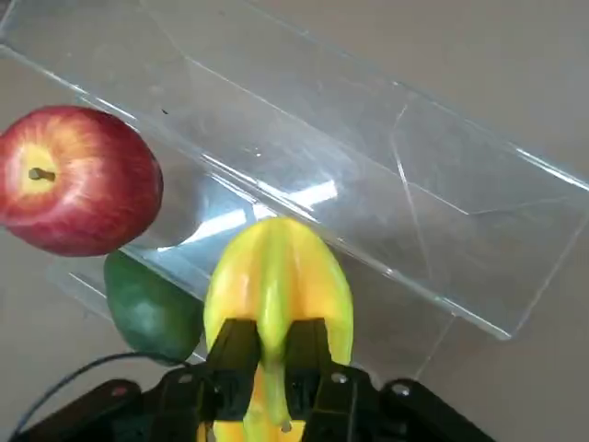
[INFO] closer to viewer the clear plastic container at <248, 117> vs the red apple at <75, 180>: The red apple.
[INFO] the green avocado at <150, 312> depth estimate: 9 in.
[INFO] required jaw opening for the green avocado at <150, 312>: 2 in.
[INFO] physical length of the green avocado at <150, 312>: 3 in.
